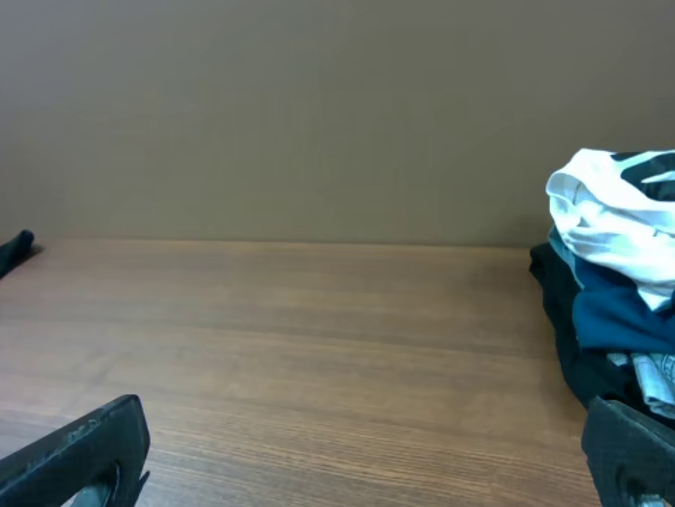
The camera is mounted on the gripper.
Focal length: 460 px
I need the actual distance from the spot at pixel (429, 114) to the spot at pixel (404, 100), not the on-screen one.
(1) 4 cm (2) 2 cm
(1) 4 cm
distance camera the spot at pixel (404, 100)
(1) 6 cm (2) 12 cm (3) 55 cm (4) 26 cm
(3) 55 cm
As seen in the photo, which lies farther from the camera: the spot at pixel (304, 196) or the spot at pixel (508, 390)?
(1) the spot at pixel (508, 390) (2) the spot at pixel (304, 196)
(2) the spot at pixel (304, 196)
